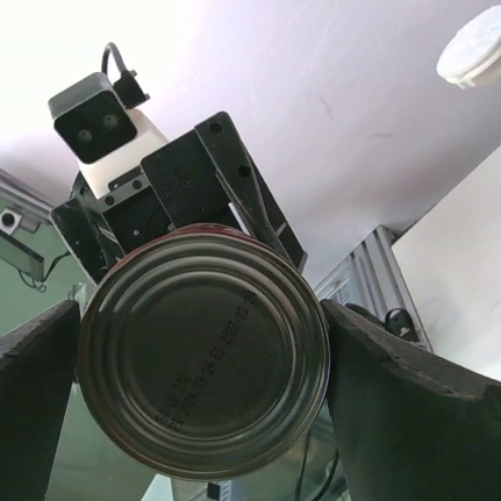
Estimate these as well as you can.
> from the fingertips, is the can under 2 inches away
Yes
